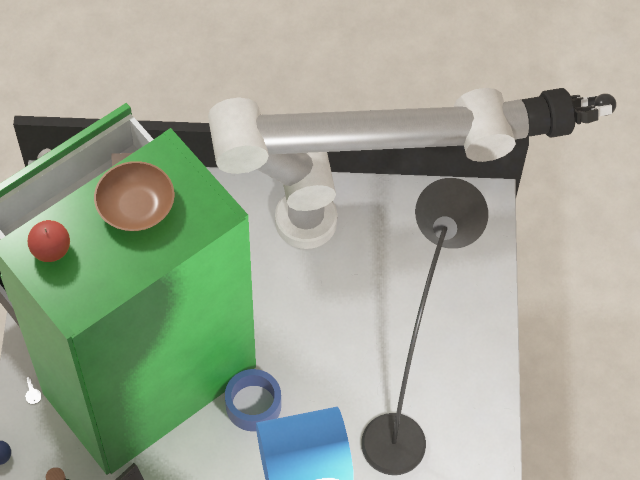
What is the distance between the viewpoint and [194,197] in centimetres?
245.6

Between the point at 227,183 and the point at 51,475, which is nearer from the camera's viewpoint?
the point at 51,475

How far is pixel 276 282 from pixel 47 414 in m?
0.482

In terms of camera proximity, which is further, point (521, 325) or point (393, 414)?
point (521, 325)

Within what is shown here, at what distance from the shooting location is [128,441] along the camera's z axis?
9.119 ft

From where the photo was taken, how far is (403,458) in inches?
111.83

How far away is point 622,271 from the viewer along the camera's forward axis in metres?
3.770

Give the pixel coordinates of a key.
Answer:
(32, 393)

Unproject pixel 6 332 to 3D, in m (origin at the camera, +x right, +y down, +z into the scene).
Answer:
(-0.571, 0.168, 2.964)

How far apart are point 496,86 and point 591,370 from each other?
2.558 feet

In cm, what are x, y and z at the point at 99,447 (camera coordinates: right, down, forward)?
(-36.9, 34.7, 272.2)

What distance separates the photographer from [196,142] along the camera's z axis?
10.033ft

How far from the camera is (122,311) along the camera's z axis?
2388mm

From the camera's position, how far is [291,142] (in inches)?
108.56

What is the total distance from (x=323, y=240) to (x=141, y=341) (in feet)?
2.035

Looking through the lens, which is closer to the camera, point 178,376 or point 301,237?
point 178,376

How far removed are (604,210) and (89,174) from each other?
5.334 feet

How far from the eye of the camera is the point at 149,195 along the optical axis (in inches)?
96.53
